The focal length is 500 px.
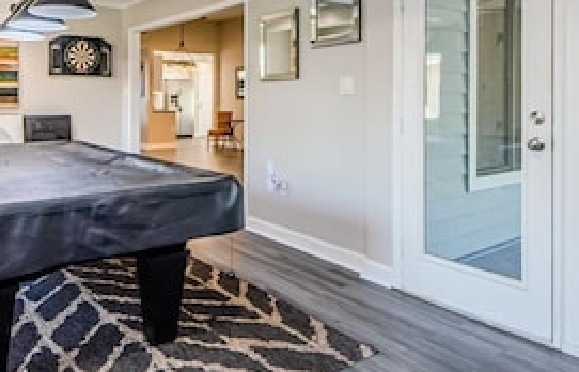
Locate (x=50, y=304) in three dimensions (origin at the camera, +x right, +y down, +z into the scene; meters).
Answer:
(-1.37, 0.65, 2.84)

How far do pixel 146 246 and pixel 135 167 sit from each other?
893 mm

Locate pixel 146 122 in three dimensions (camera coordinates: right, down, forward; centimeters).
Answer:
(-309, -139, 1029)

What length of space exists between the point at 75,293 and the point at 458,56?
266 cm

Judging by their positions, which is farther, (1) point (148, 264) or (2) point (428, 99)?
(2) point (428, 99)

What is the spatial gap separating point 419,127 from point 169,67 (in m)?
11.3

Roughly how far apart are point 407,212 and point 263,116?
163 centimetres

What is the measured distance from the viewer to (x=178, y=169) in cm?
267

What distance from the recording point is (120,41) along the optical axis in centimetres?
639

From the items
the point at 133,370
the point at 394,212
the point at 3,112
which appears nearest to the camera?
the point at 133,370

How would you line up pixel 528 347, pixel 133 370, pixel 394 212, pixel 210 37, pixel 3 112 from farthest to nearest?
pixel 210 37 > pixel 3 112 > pixel 394 212 > pixel 528 347 > pixel 133 370

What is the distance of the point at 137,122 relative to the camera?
6.59 m

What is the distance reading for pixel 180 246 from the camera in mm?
2392

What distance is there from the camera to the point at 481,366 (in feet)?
8.21

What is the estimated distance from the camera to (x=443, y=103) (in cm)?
309

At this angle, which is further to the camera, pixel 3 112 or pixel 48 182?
pixel 3 112

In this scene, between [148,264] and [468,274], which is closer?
[148,264]

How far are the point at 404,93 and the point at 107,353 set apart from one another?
7.26ft

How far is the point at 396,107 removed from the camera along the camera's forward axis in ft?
10.6

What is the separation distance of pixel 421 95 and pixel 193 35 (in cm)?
830

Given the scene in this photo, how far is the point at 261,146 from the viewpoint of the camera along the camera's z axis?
4.43 metres

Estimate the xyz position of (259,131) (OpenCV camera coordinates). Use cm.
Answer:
(-29, -51, 442)

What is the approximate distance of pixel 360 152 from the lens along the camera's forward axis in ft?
11.7
